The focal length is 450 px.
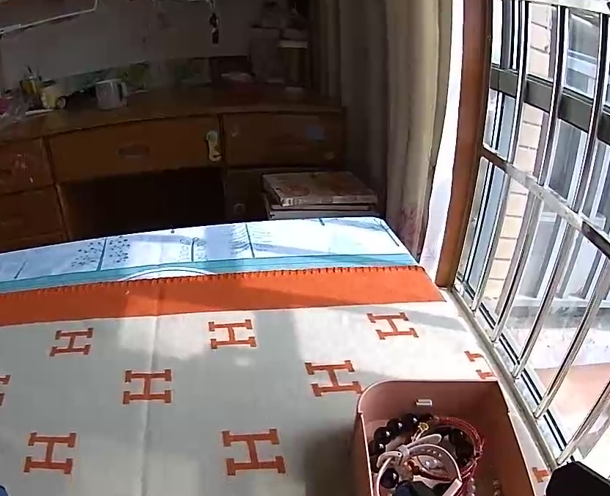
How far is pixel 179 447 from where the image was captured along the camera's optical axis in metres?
0.327

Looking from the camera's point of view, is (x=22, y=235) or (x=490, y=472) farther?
(x=22, y=235)

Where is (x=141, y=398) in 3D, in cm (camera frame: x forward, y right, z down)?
(37.0, -14.6, 13.4)

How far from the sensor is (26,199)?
3.863 ft

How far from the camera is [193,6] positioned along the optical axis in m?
1.496

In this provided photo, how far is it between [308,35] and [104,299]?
1.351m

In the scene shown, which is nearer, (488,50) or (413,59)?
(413,59)

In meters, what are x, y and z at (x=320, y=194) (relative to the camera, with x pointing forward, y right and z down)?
(1.081, 0.040, -0.129)

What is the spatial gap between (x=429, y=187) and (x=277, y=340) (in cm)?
55.6

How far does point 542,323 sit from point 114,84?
4.163 ft

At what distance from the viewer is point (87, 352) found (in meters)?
0.418

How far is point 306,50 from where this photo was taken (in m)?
1.363

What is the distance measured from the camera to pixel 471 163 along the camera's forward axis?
1.062 meters

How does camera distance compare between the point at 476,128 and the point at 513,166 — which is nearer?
the point at 513,166

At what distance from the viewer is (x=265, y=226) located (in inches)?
27.14

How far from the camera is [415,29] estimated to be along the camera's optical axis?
0.764 metres

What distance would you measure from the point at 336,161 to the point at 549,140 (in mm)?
660

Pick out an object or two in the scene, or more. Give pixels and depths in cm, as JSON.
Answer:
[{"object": "pink tray", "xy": [509, 483], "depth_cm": 29.4}, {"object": "wooden desk", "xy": [147, 153], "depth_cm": 120.9}]
